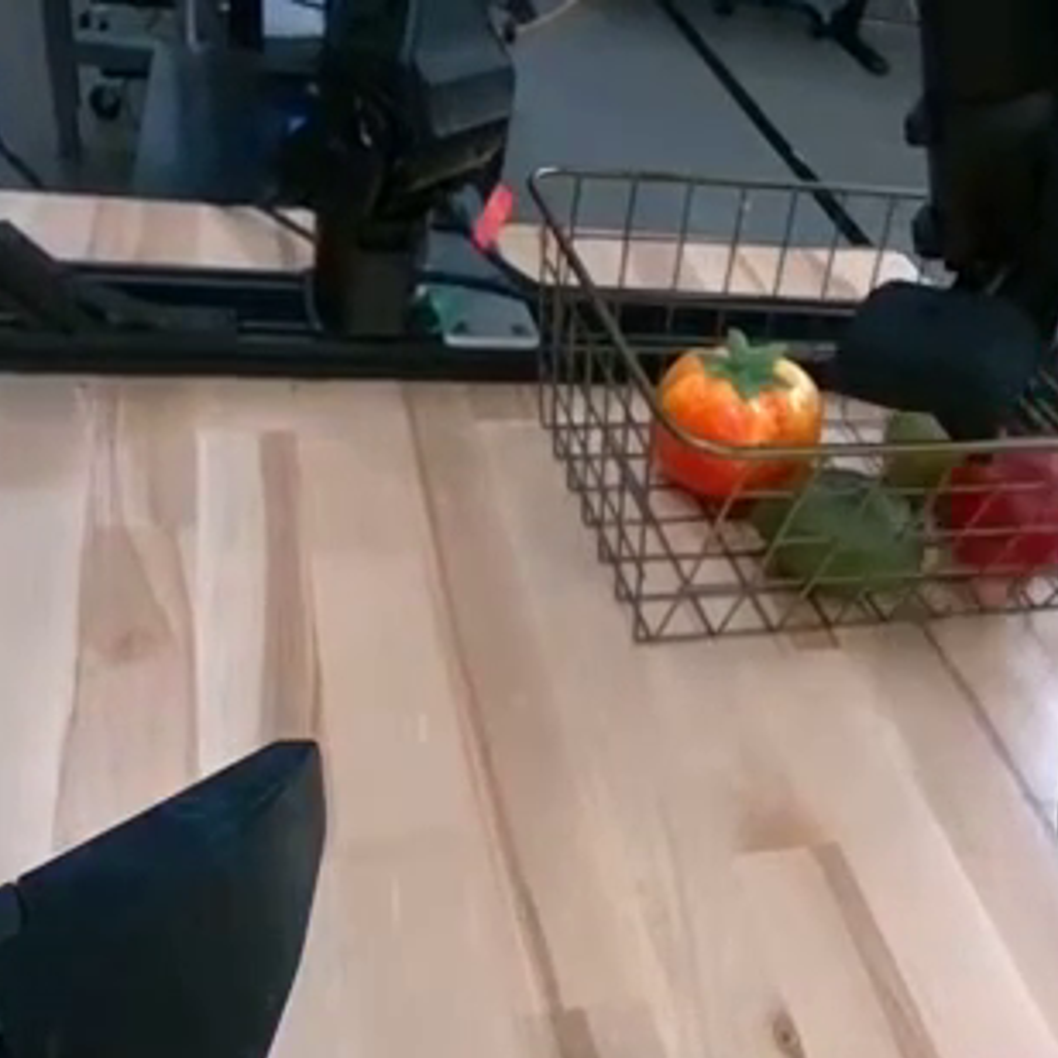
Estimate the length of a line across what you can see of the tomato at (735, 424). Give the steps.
Real size ≈ 7.3 cm
Endpoints: (712, 500), (758, 349)
Apparent size = √((758 − 712)² + (500 − 349)²) = 158 px
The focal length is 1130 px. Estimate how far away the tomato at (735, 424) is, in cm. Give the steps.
Distance = focal length × real size / apparent size = 1130 × 7.3 / 158 = 52.2 cm
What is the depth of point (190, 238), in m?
0.626
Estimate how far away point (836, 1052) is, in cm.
34.7
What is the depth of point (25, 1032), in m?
0.061
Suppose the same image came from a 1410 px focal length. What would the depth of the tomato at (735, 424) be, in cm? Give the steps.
Distance = focal length × real size / apparent size = 1410 × 7.3 / 158 = 65.1 cm
